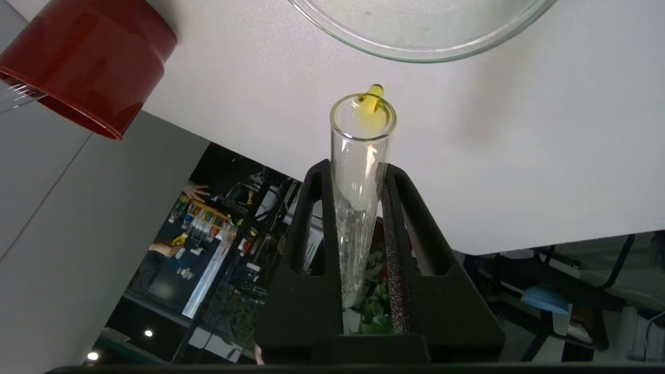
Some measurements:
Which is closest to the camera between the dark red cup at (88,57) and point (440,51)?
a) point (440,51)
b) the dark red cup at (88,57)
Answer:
a)
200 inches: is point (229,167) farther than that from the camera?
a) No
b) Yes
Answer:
a)
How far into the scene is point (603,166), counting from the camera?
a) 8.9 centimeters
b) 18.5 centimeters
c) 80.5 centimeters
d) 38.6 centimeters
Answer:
b)
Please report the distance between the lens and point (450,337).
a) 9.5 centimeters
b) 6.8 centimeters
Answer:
b)
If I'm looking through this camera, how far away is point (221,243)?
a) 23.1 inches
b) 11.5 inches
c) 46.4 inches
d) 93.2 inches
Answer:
d)
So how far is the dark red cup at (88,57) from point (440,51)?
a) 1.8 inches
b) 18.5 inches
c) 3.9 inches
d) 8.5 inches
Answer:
d)
